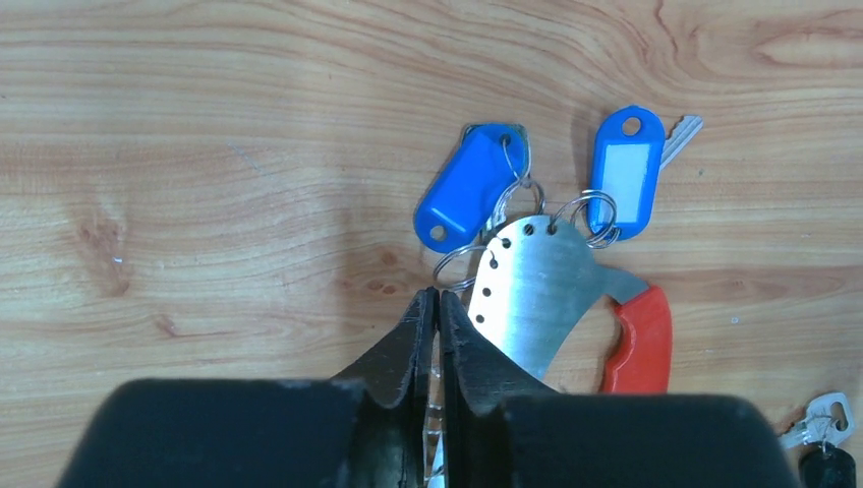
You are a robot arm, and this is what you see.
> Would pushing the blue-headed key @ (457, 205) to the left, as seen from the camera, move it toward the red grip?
no
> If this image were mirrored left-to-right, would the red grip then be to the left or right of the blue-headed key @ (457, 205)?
left
